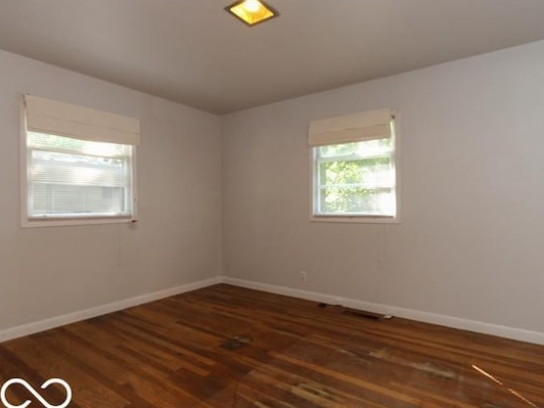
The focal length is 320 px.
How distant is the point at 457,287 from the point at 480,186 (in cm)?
100

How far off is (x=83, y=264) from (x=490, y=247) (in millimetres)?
4076

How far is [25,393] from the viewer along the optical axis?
212 cm

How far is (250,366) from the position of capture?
237 centimetres

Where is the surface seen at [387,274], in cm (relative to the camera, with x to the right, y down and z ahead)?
(127, 77, 341)

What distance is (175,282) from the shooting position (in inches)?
173

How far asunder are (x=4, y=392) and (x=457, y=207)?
3.79 meters

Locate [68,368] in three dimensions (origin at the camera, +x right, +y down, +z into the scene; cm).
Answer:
(-148, 120, 241)

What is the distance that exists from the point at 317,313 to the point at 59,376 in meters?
2.32

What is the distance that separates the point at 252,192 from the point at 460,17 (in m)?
3.11

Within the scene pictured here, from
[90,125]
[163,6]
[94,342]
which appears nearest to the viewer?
[163,6]

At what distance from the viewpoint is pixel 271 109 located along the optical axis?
14.5ft

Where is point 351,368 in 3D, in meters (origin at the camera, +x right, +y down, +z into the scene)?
(0.59, 1.21, 2.30)

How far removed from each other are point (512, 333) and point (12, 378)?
394 centimetres

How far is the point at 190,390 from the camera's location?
2094 mm

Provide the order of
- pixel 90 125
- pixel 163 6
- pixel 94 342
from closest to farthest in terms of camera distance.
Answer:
pixel 163 6
pixel 94 342
pixel 90 125

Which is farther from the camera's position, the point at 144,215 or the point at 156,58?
the point at 144,215

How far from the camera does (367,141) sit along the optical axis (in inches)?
140

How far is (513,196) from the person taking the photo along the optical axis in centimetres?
269

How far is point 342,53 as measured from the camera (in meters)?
2.89

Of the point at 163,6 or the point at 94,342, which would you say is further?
the point at 94,342

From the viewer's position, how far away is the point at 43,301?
3210 mm
